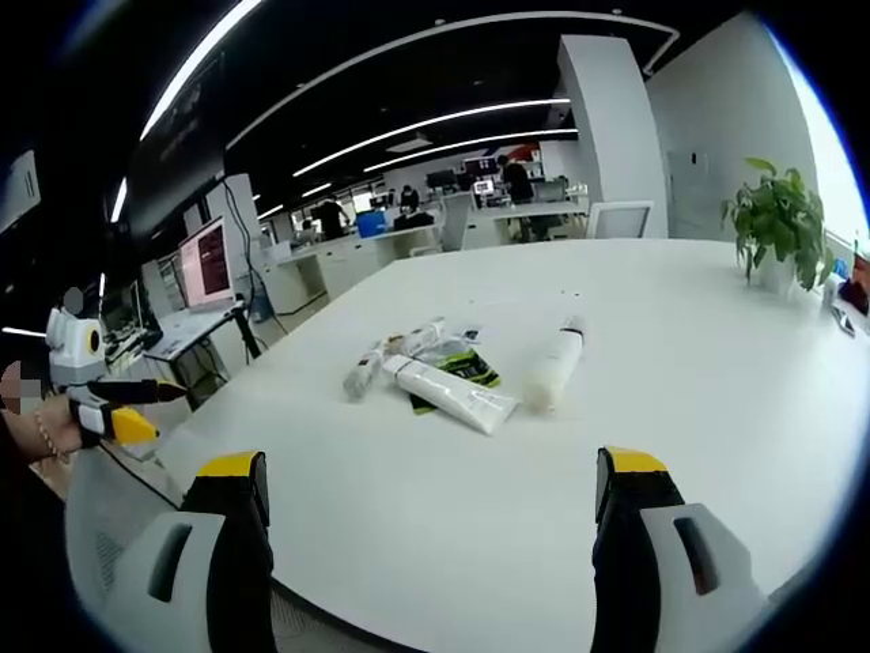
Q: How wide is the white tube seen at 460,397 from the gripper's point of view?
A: 4.3 cm
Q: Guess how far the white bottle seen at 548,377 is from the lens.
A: 29.0 cm
